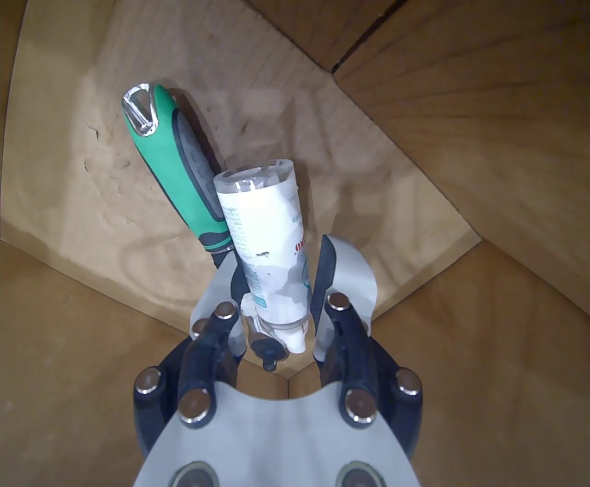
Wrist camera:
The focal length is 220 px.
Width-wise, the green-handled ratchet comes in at 26 mm.
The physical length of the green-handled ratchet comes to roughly 93 mm.
